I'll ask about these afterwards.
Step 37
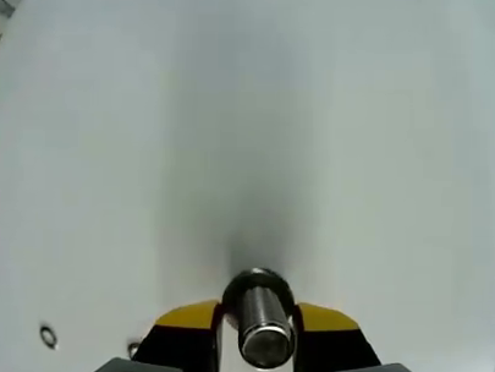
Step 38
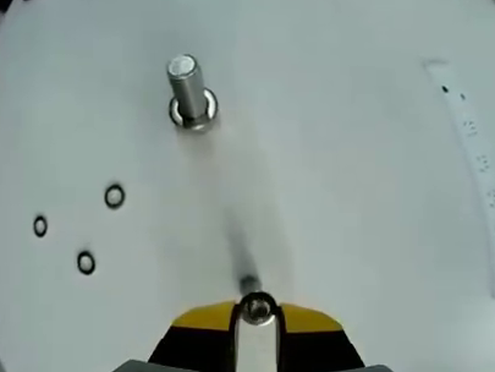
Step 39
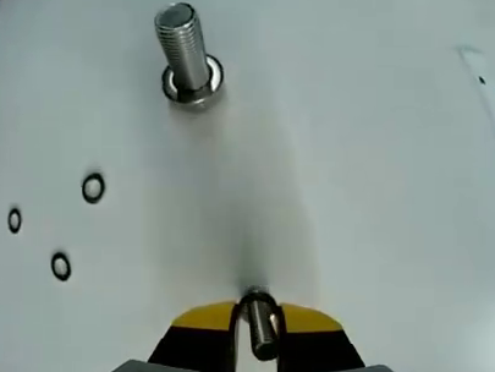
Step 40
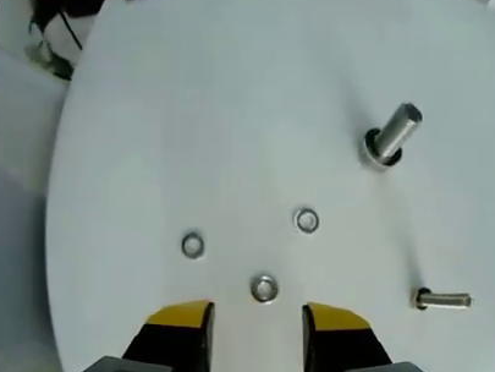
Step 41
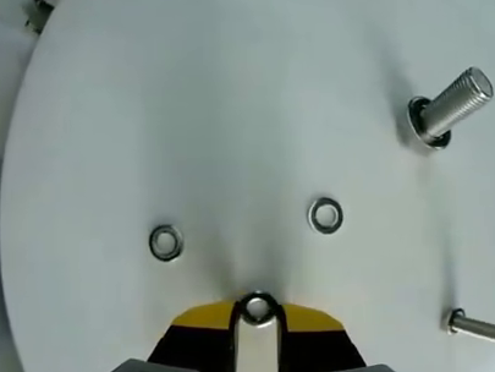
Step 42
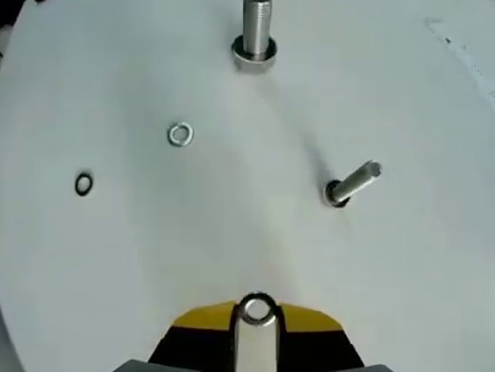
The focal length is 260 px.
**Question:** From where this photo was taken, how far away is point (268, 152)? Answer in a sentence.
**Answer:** Point (268, 152) sits about 17.4 centimeters away.

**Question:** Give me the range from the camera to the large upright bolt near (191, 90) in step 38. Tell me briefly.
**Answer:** Estimated at 14.1 centimeters.

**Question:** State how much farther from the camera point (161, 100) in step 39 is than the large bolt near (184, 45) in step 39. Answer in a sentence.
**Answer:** It's 5.3 centimeters farther away.

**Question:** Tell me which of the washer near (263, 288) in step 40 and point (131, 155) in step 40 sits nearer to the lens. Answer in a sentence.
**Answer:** The washer near (263, 288) in step 40 is closest.

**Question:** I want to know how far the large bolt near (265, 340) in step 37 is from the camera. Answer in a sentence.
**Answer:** Its depth is about 7.1 centimeters.

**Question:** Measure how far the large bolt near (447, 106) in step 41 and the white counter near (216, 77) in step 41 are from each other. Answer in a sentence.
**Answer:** It comes to 13.1 centimeters.

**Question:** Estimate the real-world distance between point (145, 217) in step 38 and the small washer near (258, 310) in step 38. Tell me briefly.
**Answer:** 10.8 centimeters

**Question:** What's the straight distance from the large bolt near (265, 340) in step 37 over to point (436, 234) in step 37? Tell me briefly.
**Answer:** About 14.2 centimeters apart.

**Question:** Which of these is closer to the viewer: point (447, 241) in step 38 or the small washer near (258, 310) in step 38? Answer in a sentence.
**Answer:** The small washer near (258, 310) in step 38 sits closer.

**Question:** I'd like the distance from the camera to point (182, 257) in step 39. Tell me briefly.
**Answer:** Somewhere near 13.5 centimeters.

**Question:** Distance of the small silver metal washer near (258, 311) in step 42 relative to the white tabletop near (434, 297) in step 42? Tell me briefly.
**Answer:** Best guess: 14.1 centimeters.

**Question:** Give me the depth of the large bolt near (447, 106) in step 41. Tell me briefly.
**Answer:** About 9.8 centimeters from the camera.

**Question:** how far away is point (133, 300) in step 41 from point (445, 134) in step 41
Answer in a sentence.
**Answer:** That's roughly 19.8 centimeters.

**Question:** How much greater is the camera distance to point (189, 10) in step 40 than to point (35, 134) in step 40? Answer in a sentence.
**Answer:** It's 6.6 centimeters deeper.

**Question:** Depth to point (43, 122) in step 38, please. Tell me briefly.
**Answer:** Estimated at 18.7 centimeters.

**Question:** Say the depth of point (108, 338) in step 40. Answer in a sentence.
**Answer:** I'd say 15.4 centimeters.

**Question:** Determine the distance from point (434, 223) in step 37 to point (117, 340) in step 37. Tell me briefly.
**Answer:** roughly 22.2 centimeters

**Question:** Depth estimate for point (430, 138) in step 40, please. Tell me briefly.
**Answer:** Close to 20.4 centimeters.

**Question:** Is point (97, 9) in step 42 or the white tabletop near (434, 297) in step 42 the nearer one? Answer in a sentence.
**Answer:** The white tabletop near (434, 297) in step 42 is nearer.

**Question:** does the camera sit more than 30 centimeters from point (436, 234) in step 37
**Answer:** No

